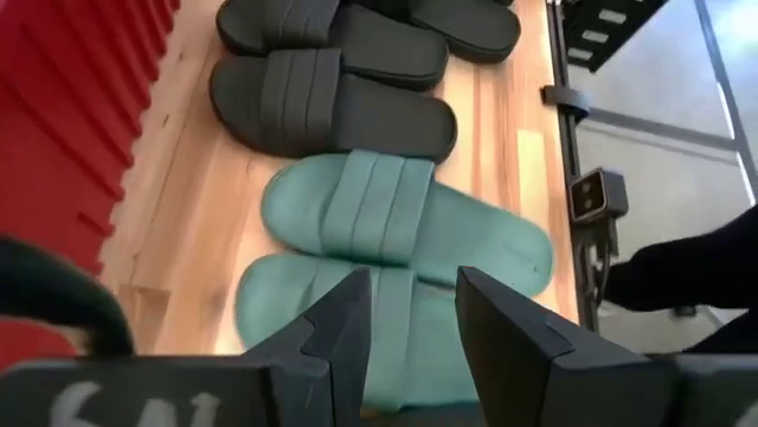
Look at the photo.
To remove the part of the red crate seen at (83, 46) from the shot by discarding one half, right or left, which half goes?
left
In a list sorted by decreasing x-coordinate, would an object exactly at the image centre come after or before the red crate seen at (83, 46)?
before
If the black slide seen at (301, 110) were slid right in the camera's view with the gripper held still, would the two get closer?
yes
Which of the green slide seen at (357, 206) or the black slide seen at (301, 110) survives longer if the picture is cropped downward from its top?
the green slide
